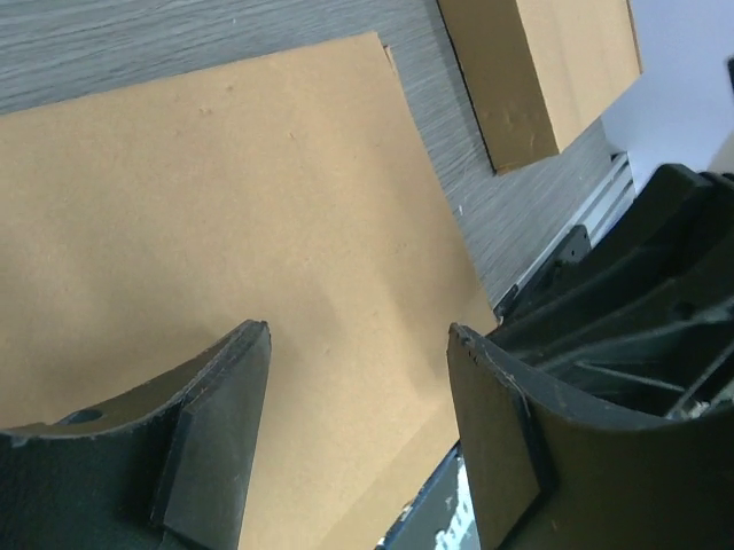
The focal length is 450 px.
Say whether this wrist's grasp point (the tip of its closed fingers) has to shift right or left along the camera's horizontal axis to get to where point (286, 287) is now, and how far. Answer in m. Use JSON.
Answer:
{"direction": "left", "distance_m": 0.030}

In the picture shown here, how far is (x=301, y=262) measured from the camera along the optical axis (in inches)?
7.42

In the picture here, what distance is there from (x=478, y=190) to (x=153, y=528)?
1.199ft

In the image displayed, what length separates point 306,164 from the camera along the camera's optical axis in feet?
0.637

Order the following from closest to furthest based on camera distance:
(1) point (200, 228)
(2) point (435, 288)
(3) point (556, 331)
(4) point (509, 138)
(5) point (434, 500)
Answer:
1. (1) point (200, 228)
2. (3) point (556, 331)
3. (2) point (435, 288)
4. (5) point (434, 500)
5. (4) point (509, 138)

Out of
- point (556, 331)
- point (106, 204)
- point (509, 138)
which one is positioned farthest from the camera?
point (509, 138)

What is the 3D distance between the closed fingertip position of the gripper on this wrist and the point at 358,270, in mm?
62

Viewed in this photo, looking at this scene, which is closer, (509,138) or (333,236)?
(333,236)

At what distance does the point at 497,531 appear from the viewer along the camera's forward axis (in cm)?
9.5

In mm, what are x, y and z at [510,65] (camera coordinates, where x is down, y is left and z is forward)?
(-164, -111, 347)

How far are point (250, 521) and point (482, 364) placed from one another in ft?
0.382

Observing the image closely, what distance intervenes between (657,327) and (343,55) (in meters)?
0.181

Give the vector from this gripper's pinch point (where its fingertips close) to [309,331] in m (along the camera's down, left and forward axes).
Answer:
(0.004, 0.021, 0.039)

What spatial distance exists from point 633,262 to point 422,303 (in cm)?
9.9

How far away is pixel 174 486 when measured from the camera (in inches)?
2.93

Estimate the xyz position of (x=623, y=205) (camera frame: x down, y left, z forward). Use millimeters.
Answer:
(-102, -364, 636)

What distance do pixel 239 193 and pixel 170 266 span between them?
0.039 metres

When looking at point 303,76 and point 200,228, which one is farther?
point 303,76

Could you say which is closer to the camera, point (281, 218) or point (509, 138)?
point (281, 218)

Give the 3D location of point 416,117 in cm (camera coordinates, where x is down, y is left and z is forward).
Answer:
(-12.0, -3.7, 33.8)

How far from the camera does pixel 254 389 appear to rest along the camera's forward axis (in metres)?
0.127

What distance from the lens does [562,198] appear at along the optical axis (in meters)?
0.507

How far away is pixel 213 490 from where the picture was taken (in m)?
0.094

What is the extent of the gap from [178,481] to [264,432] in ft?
0.329

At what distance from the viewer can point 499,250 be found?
0.412 metres

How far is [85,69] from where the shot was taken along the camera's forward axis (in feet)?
0.630

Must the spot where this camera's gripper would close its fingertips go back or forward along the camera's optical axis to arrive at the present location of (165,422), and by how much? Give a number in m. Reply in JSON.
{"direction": "back", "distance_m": 0.078}
